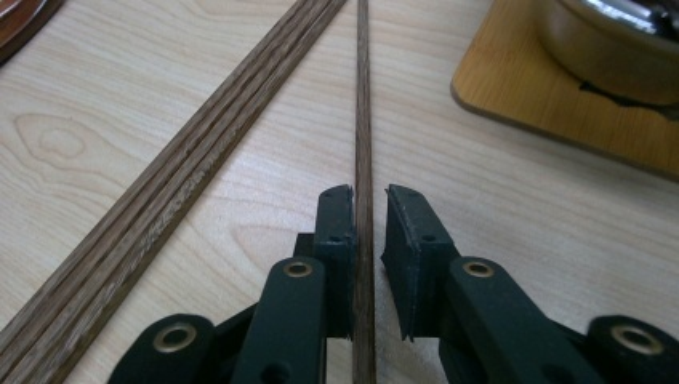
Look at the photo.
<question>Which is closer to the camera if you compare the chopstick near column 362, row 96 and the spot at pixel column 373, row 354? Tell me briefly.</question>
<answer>The nearer one is the spot at pixel column 373, row 354.</answer>
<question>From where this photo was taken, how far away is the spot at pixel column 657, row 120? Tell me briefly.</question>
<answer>About 126 millimetres.</answer>
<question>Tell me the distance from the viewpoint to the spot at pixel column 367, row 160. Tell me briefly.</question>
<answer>About 130 millimetres from the camera.</answer>
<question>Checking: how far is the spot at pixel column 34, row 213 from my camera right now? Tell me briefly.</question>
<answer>The spot at pixel column 34, row 213 sits about 137 millimetres away.</answer>
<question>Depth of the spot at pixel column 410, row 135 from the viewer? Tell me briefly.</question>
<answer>I'd estimate 137 millimetres.</answer>
